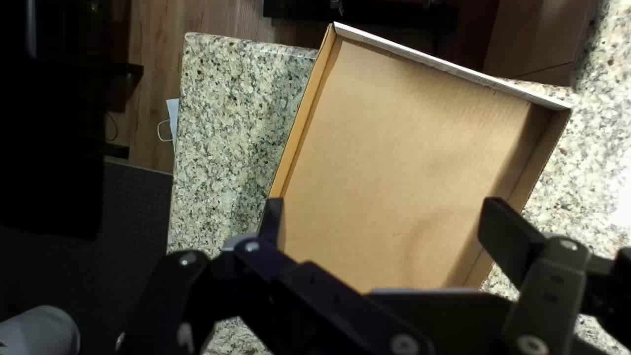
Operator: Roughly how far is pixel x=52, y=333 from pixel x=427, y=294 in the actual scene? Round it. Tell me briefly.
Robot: Around 2.00 metres.
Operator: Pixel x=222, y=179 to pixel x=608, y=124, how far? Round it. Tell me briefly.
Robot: Estimated: 0.56 metres.
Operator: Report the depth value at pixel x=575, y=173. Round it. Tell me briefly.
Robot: I'd say 0.50 metres.
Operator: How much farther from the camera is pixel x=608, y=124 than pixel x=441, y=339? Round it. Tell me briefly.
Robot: It's 0.40 metres deeper.
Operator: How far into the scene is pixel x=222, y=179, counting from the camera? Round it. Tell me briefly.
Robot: It's 0.60 metres away.
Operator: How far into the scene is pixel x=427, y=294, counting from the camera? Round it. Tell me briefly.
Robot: Close to 0.10 metres.
